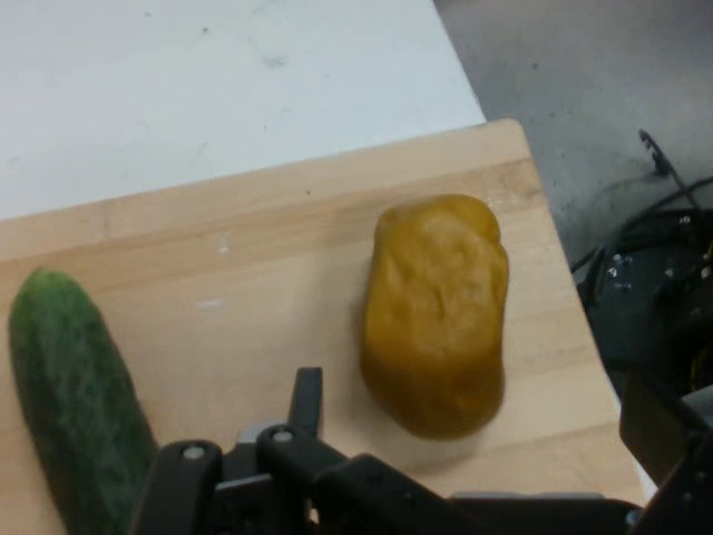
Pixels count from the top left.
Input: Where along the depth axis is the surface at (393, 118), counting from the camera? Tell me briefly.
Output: The depth at the surface at (393, 118) is 32.4 cm.
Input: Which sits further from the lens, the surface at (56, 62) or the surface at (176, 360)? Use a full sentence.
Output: Seen from the camera, of the surface at (176, 360) and the surface at (56, 62) the further one is the surface at (56, 62).
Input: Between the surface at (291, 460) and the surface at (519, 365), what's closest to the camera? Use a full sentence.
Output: Comparing how far the surface at (291, 460) and the surface at (519, 365) are from the camera, the nearer is the surface at (291, 460).
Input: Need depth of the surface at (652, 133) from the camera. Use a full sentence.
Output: The estimated depth of the surface at (652, 133) from the camera is 99.5 cm.
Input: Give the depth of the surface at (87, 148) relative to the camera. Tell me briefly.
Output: The surface at (87, 148) is at a depth of 31.9 cm.
